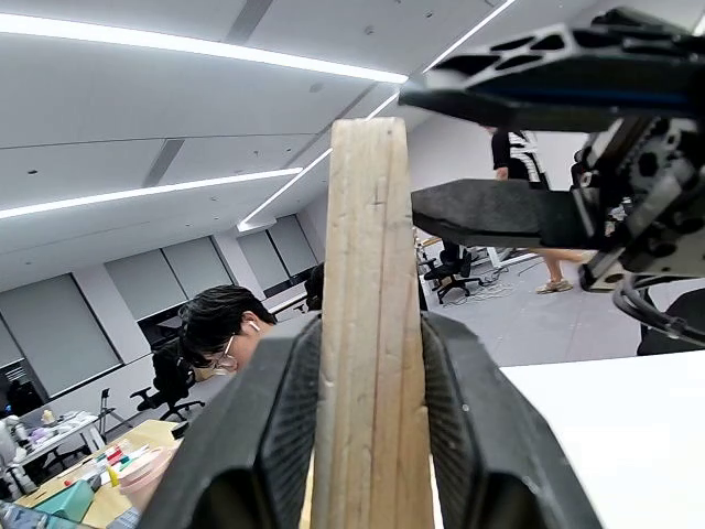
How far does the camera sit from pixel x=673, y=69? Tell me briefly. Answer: Along the camera's viewing axis, pixel x=673, y=69 is 7.9 cm out.
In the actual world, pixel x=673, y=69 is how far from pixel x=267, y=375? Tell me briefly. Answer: From pixel x=673, y=69 to pixel x=267, y=375 it is 11.9 cm.
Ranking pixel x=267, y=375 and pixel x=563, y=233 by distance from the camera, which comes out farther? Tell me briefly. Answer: Looking at pixel x=267, y=375 and pixel x=563, y=233, the one further back is pixel x=563, y=233.
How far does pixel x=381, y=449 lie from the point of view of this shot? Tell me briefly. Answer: In camera coordinates, pixel x=381, y=449 has a depth of 7.9 cm.
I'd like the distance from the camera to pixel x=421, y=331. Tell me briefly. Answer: Measured from the camera, pixel x=421, y=331 is 8.6 cm away.
